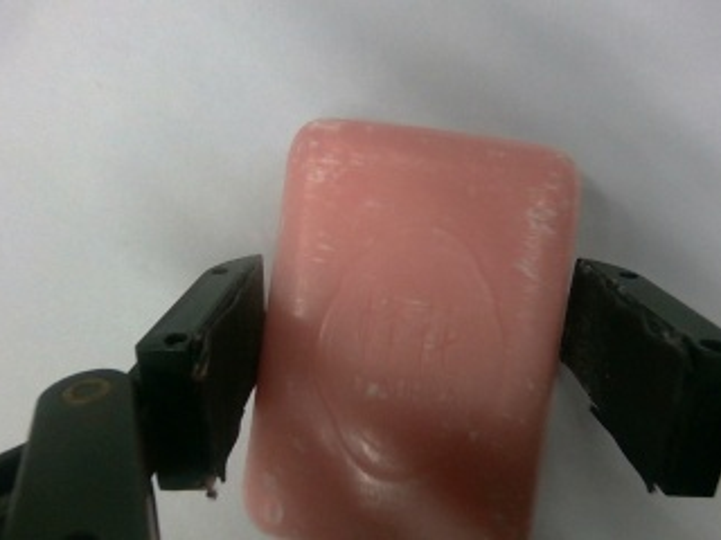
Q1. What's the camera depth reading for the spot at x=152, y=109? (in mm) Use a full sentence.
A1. Along the camera's viewing axis, the spot at x=152, y=109 is 114 mm out.

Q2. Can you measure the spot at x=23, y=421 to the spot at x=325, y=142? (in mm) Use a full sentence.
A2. The estimated distance from the spot at x=325, y=142 to the spot at x=23, y=421 is 99 mm.

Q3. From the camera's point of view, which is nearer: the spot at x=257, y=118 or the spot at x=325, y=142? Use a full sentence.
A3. Checking the spot at x=257, y=118 against the spot at x=325, y=142, the one with less depth is the spot at x=325, y=142.

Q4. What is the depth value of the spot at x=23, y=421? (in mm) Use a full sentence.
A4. Looking through the camera, the spot at x=23, y=421 is about 117 mm away.

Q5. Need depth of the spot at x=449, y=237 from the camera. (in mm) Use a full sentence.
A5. The picture puts the spot at x=449, y=237 at a depth of 87 mm.

